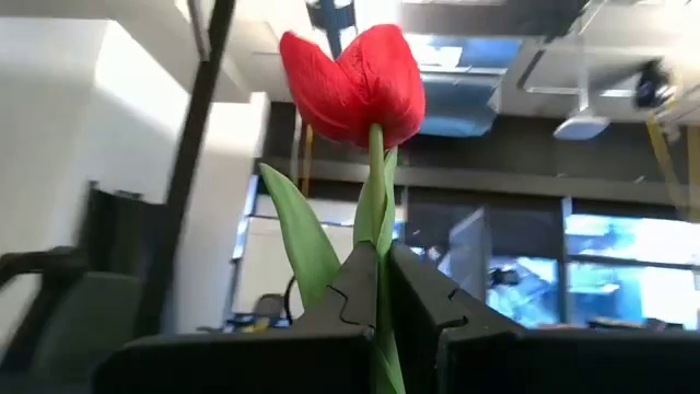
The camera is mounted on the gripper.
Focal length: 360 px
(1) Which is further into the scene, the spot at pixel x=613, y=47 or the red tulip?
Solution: The spot at pixel x=613, y=47
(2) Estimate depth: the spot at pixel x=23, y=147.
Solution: 8.2 feet
